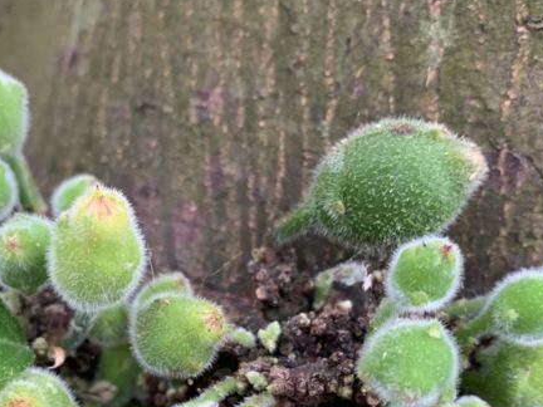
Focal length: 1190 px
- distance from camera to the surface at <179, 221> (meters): 0.266
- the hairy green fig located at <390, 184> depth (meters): 0.225
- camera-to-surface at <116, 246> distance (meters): 0.218
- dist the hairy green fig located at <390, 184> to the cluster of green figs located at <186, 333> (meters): 0.048
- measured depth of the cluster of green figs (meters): 0.226
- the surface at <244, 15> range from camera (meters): 0.259
